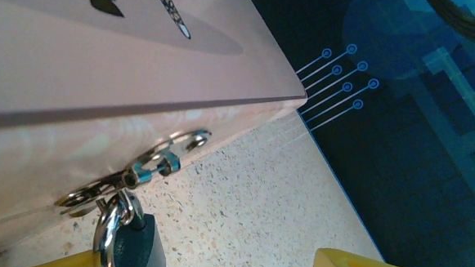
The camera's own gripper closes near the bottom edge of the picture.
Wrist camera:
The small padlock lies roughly 1.1 inches from the fingertips.
